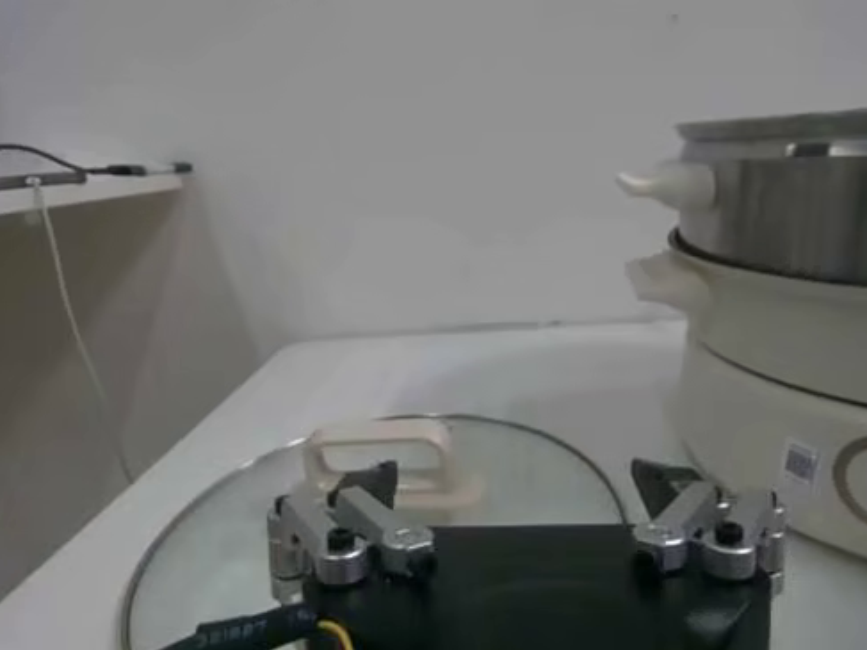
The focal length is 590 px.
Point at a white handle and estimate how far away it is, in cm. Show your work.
Location: (677, 182)
Endpoints: (620, 186), (714, 186)
Span in the image = 714 - 620 = 94 px
Real span ≈ 5.1 cm
Depth = focal length · real span / span in the image = 590 · 5.1 / 94 = 32.0 cm
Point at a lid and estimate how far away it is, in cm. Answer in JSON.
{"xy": [202, 581], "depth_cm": 32.3}
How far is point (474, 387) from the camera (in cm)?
55.2
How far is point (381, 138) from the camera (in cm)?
64.8
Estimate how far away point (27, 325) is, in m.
0.745
